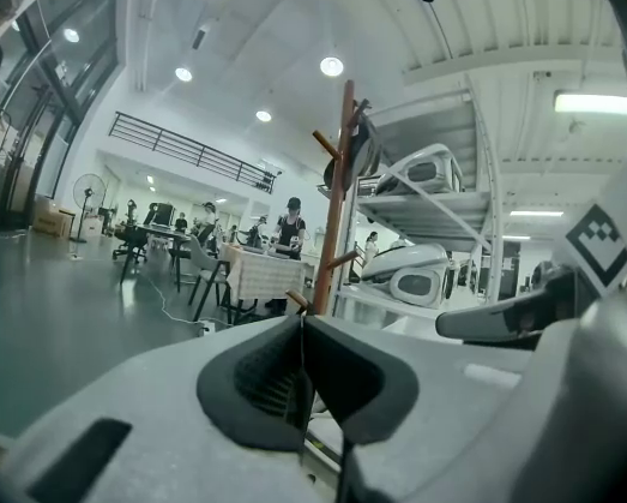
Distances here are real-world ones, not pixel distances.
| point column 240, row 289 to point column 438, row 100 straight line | 1.80 m |
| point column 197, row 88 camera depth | 3.27 m |
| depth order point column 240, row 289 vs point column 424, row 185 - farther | point column 240, row 289 |
